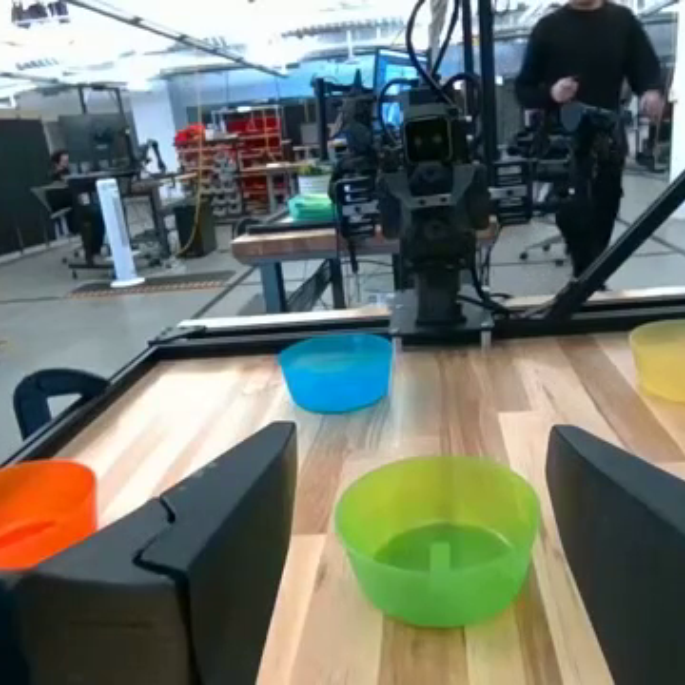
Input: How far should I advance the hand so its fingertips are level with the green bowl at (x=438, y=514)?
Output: Approx. 10.2 inches.
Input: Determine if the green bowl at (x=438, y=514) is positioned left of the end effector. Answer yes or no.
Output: No.
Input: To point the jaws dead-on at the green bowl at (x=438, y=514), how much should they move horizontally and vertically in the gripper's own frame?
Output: 1.2 inches right, 7.6 inches down.
